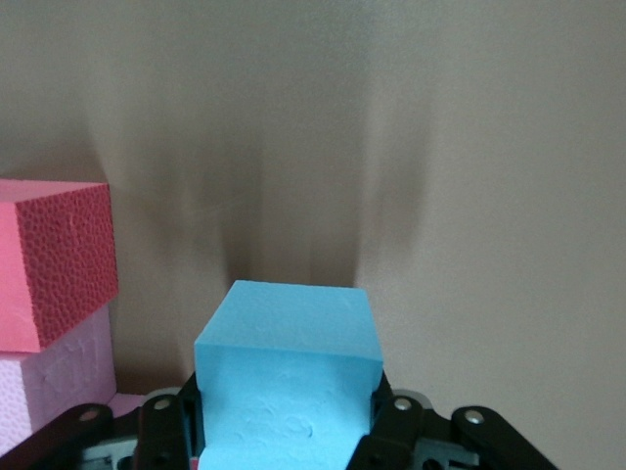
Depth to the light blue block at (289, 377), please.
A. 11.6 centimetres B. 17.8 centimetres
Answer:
A.
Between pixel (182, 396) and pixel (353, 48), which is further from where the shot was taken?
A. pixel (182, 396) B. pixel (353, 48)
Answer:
B.
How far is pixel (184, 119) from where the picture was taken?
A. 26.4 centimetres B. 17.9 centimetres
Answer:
B.
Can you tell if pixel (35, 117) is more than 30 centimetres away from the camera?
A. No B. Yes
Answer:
A.
